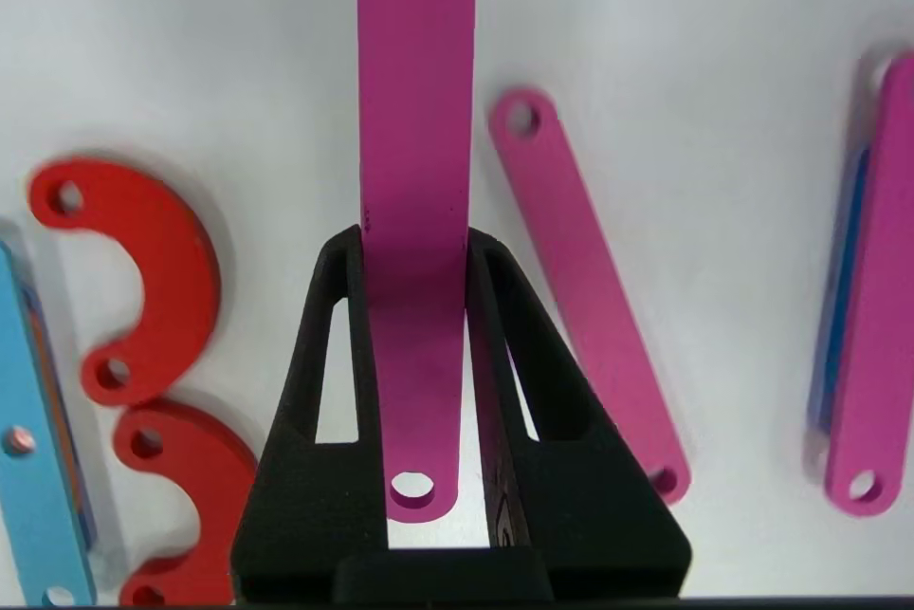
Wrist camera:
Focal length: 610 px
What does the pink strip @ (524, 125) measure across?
1.9 cm
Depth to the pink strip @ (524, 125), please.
17.0 cm
